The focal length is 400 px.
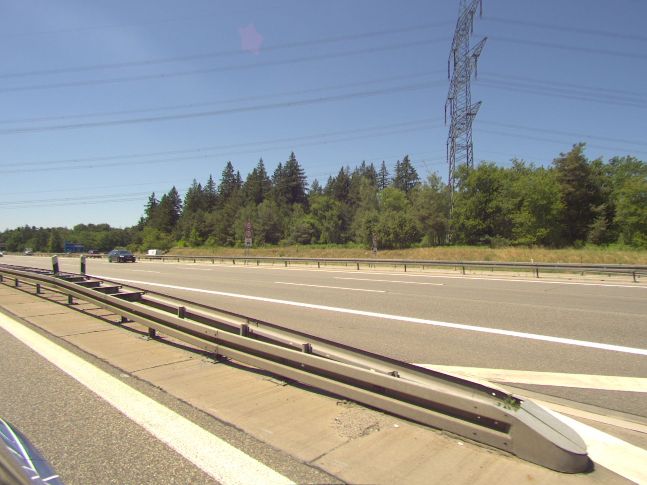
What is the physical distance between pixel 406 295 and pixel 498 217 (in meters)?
61.4

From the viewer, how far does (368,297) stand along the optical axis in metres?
12.1

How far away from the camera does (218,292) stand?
564 inches

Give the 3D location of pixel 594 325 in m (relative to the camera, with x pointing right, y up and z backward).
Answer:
(5.04, -1.50, -7.32)

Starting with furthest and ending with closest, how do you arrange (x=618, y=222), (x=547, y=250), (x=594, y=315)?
(x=618, y=222) > (x=547, y=250) > (x=594, y=315)

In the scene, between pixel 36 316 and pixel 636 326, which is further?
pixel 36 316

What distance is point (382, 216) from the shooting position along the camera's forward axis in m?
71.2

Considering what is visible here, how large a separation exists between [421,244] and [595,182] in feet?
91.7

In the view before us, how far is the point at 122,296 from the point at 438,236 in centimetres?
6691

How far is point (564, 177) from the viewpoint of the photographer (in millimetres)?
59593

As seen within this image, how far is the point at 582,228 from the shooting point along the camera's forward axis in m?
58.8

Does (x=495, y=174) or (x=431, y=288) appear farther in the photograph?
(x=495, y=174)

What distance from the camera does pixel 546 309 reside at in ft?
30.7

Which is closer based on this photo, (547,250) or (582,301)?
(582,301)

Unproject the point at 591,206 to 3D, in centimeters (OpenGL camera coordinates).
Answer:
(3995, 514, -5850)

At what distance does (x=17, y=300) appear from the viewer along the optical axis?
40.9ft

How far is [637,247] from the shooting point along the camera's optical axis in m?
50.9

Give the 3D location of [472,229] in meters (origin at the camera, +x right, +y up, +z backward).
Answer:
(24.12, 2.00, -64.08)

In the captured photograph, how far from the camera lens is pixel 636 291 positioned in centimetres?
1305

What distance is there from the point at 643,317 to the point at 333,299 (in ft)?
24.1

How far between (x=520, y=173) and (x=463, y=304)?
57.0 meters

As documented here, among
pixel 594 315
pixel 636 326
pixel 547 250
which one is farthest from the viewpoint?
pixel 547 250

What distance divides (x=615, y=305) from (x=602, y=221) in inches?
2214
